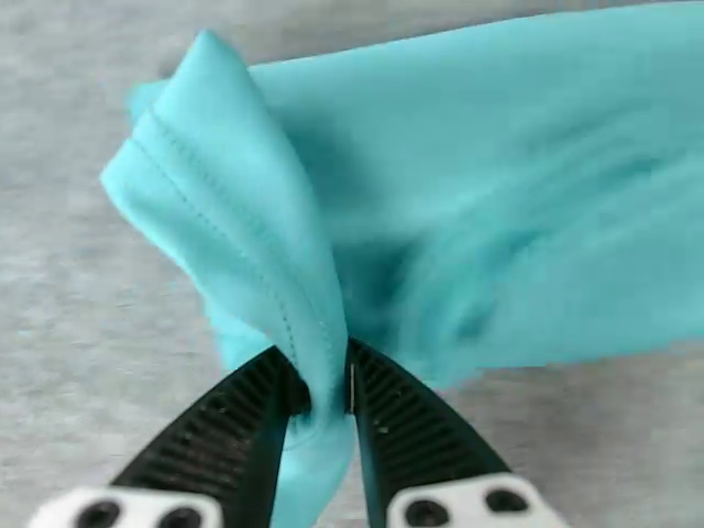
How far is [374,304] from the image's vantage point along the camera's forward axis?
180 millimetres

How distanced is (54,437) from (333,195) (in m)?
0.183

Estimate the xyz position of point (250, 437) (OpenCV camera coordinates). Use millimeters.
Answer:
(-17, 32, 92)

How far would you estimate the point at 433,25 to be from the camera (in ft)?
0.540

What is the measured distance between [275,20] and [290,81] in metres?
0.023

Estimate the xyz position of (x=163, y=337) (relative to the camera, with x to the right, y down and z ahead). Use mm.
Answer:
(-76, 33, 214)

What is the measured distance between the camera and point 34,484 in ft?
0.822

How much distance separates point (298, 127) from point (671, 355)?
7.25 inches

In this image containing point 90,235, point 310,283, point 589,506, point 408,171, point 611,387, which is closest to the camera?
point 310,283

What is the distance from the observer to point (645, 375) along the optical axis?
0.220 metres

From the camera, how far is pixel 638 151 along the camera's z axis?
6.33 inches

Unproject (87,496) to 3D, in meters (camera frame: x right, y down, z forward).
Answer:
(-0.037, 0.034, 0.073)

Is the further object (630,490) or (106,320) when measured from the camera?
(630,490)

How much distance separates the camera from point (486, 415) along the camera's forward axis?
9.03 inches

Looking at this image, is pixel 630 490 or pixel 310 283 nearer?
pixel 310 283

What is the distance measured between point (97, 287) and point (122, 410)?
63 mm

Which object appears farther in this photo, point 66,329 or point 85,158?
point 66,329

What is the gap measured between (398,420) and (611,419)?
0.181m

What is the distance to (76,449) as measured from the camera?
241mm

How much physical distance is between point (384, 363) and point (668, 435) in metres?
0.193

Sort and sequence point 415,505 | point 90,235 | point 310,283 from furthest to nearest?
point 90,235
point 310,283
point 415,505

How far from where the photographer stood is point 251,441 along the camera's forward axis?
0.298ft

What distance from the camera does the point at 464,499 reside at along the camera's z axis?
73mm
